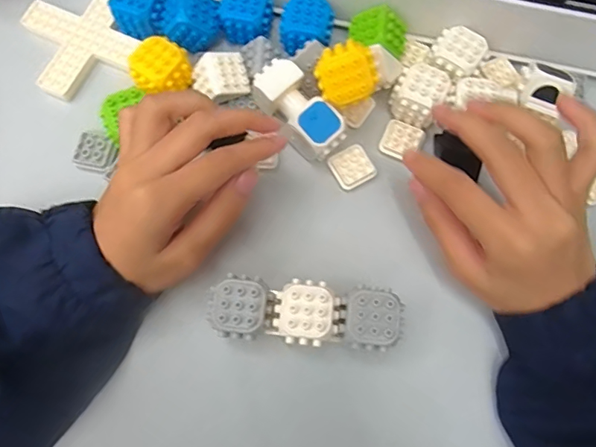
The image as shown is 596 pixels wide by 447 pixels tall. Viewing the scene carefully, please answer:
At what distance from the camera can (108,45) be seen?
33.6 centimetres

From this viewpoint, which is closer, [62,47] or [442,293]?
[442,293]

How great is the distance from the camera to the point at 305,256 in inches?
12.06

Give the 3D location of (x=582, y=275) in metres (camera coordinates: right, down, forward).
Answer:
(0.156, 0.028, 0.244)

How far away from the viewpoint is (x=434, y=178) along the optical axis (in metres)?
0.248

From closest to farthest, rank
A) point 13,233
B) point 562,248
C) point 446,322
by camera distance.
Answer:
point 562,248, point 13,233, point 446,322

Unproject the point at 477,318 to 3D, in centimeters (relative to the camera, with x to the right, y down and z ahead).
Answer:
(11.2, 5.9, 27.8)

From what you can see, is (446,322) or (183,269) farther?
(446,322)

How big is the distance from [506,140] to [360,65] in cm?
9.7

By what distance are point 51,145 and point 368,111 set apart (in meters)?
0.243

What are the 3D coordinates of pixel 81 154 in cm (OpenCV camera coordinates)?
(-15.1, -4.8, 31.0)

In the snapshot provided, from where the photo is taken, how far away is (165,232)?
0.238m

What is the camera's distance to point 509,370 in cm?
26.8

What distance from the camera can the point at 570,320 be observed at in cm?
24.4

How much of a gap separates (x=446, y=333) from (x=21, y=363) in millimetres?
247

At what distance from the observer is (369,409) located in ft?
0.933

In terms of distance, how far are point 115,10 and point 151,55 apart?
0.168 feet

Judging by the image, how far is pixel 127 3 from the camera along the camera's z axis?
31.3cm

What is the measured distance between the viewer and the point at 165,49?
11.85 inches

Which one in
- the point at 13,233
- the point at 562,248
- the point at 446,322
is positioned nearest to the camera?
the point at 562,248

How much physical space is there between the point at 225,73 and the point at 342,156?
0.099 meters

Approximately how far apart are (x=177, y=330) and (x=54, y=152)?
174 millimetres

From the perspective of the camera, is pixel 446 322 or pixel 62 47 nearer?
pixel 446 322
